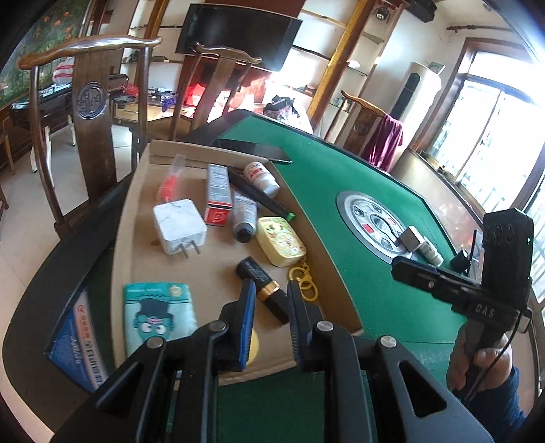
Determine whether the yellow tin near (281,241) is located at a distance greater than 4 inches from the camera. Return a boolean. true
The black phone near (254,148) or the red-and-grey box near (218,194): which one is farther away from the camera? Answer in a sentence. Of the black phone near (254,148) and the red-and-grey box near (218,194), the more remote from the camera is the black phone.
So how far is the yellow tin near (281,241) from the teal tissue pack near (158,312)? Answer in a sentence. Between the yellow tin near (281,241) and the teal tissue pack near (158,312), the distance is 5.9 inches.
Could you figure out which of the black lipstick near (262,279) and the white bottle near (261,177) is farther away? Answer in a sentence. Comparing how far the black lipstick near (262,279) and the white bottle near (261,177) are from the camera, the farther is the white bottle.
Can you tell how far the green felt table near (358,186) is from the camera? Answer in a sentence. The distance from the camera to the green felt table near (358,186) is 20.6 inches.
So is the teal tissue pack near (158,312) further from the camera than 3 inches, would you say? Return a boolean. true
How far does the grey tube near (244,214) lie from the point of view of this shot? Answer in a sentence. The camera sees the grey tube near (244,214) at a depth of 9.5 inches.
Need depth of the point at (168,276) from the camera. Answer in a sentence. The camera is separated from the point at (168,276) by 6.9 inches.
